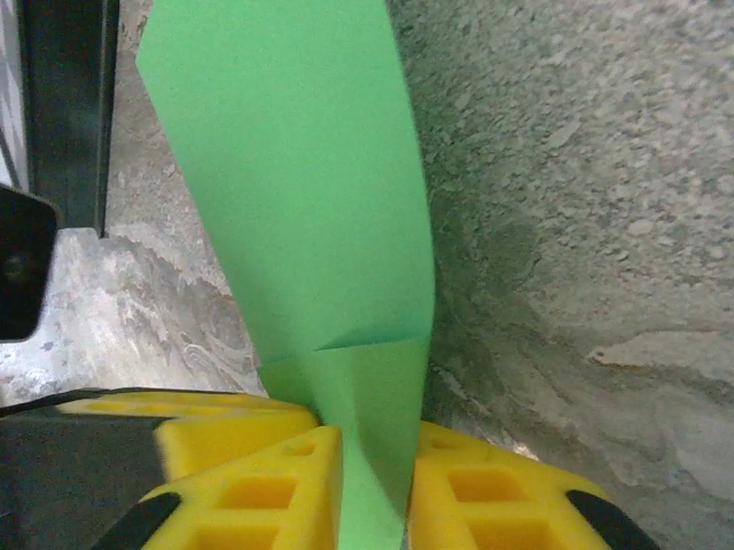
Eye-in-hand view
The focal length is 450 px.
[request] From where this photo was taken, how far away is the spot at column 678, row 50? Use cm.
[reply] about 6.4 centimetres
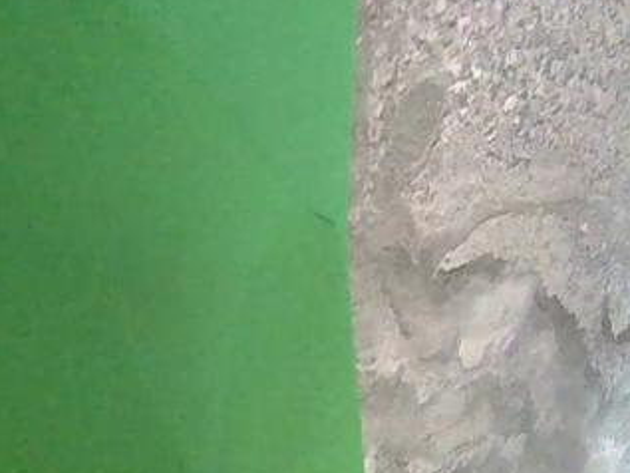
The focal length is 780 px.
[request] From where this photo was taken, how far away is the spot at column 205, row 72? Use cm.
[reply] about 6.8 centimetres
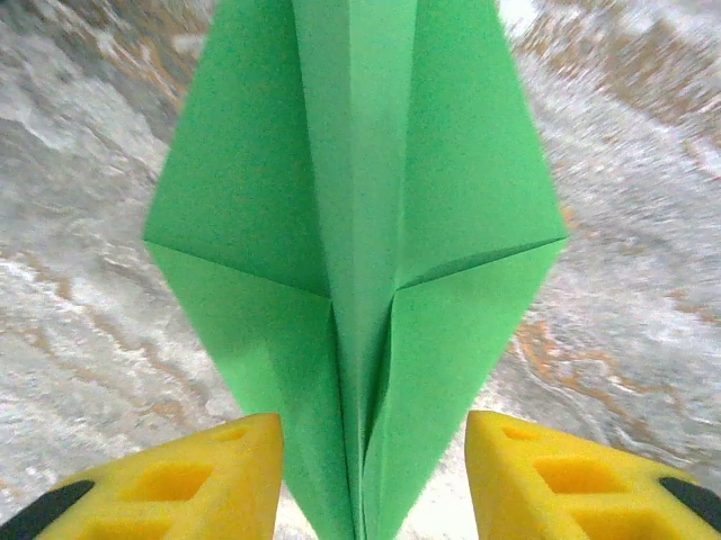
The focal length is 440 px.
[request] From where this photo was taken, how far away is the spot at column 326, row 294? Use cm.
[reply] about 11.7 centimetres
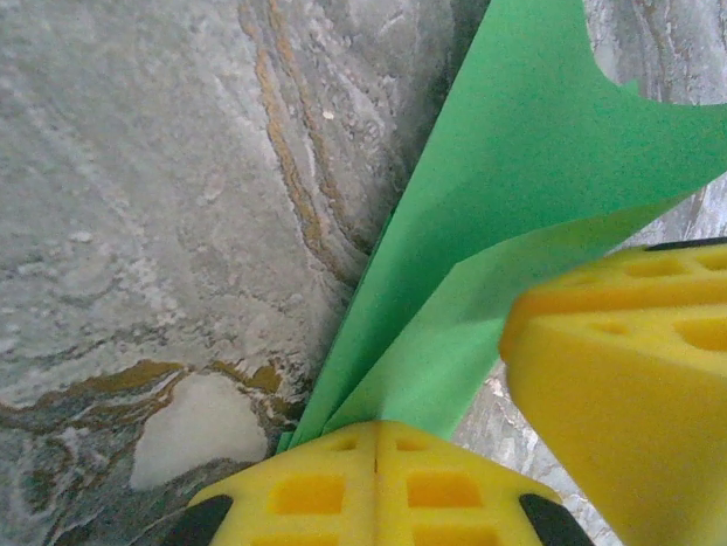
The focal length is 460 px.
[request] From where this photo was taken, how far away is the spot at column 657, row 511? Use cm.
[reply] about 6.0 centimetres
